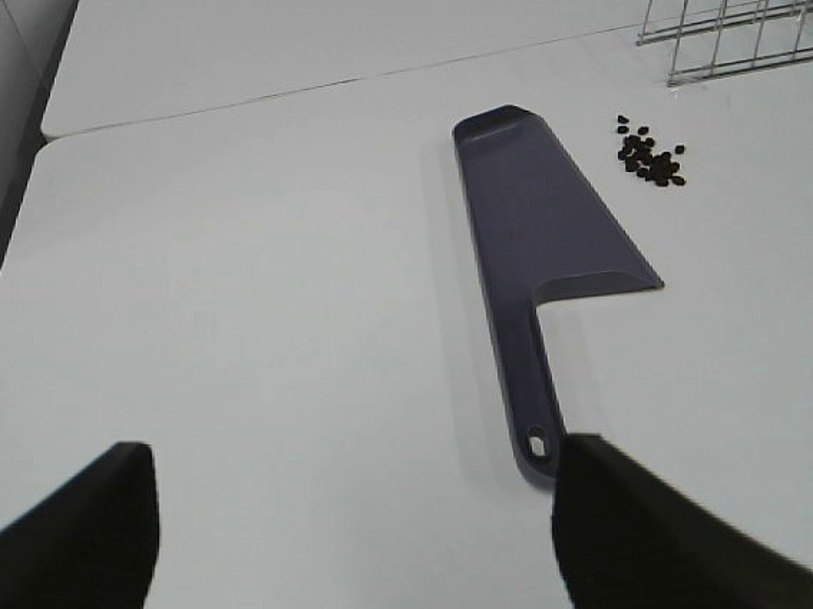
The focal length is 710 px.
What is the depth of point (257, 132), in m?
0.634
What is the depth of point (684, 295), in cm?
44.9
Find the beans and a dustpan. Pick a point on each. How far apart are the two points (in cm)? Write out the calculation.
Beans: at (658, 169), depth ~ 52.7 cm
Dustpan: at (548, 234), depth ~ 50.0 cm
Difference in the image plane ~ 10.2 cm
Depth difference = 52.7 - 50.0 = 2.7 cm
Straight-line distance = sqrt(difference in the image plane**2 + depth difference**2) = sqrt(10.2**2 + 2.7**2) = 10.6 cm
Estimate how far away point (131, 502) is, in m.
0.106
